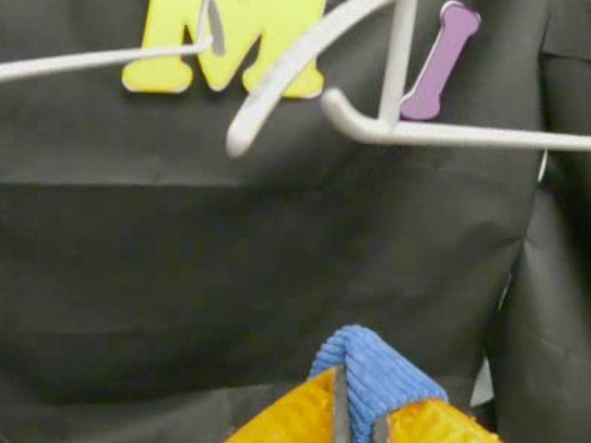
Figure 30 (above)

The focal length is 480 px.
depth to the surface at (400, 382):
12.6 centimeters.
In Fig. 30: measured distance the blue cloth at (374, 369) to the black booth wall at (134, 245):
68.7 centimeters.
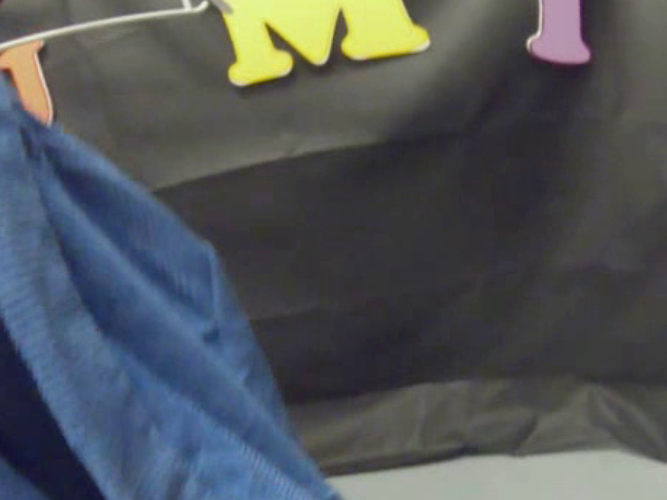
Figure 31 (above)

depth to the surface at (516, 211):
79.1 centimeters.
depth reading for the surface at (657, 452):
82.6 centimeters.
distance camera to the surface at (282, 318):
89.6 centimeters.
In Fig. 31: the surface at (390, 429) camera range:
97.8 centimeters.
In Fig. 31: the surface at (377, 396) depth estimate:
99.6 centimeters.
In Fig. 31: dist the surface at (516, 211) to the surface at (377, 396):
55.3 centimeters.
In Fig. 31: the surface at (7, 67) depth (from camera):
57.2 centimeters.
